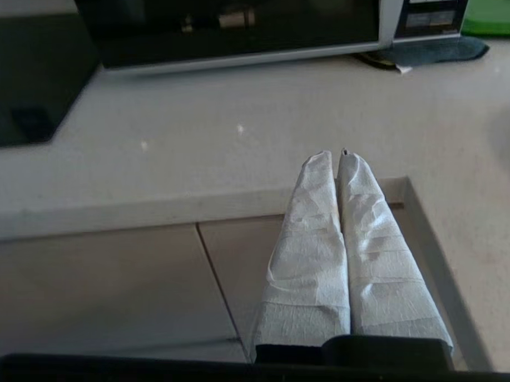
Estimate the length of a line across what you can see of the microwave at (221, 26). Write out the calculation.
Physical size ≈ 46.9 cm
Edge pixels: (86, 26), (460, 26)
Size in pixels = 460 - 86 = 374 px
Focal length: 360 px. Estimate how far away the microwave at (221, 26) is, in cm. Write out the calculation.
Distance from the camera = focal length · physical size / size in pixels = 360 · 46.9 / 374 = 45.1 cm
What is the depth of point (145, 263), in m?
0.401
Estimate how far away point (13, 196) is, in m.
0.355
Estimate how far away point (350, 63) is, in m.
0.499
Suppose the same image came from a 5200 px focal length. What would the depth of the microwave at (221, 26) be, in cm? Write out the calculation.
Distance from the camera = focal length · physical size / size in pixels = 5200 · 46.9 / 374 = 652.1 cm
